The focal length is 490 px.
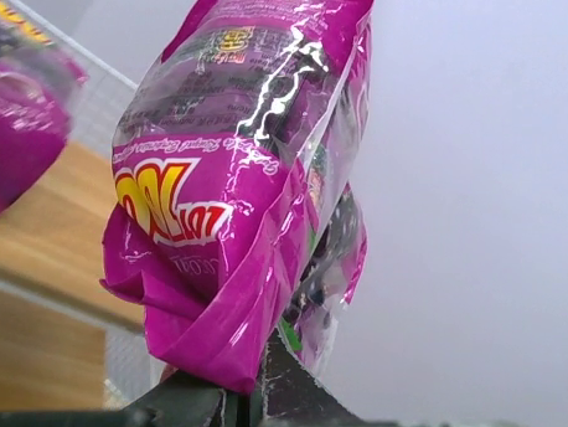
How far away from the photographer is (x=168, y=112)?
0.115m

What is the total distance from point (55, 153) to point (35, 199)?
0.232ft

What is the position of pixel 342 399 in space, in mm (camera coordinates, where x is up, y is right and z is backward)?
(-280, 89, -717)

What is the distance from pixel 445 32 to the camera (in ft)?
2.015

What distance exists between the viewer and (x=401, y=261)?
0.668 m

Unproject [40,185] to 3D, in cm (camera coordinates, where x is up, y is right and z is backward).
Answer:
(1.8, -16.0, -31.7)

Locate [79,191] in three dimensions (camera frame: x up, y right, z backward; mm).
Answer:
(15, -147, -347)

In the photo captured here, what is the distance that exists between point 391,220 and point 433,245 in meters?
0.066

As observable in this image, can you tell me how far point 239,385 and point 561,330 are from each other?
26.58 inches

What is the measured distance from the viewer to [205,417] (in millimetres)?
67

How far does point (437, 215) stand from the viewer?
2.123 feet

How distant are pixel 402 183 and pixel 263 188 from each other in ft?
1.890

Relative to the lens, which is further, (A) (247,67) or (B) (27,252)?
(B) (27,252)

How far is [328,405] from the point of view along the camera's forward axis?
0.075 m

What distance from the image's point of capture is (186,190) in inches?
3.90

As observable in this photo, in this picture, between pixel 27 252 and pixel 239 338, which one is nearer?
pixel 239 338

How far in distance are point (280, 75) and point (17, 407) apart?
0.370 meters

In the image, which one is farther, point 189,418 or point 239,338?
point 239,338

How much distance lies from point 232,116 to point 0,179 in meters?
0.188

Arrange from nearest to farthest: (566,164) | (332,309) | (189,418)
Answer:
(189,418) → (332,309) → (566,164)

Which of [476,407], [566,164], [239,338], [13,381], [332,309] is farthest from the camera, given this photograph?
[476,407]

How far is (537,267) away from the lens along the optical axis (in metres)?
0.625

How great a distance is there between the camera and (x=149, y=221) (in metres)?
0.103
